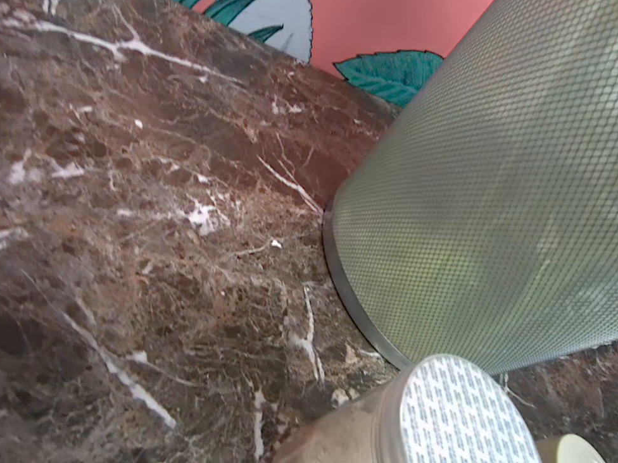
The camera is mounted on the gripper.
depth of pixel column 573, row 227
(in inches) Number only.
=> 9.2
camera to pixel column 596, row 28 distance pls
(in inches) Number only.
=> 8.1
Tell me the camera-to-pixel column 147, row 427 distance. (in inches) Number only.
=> 8.5
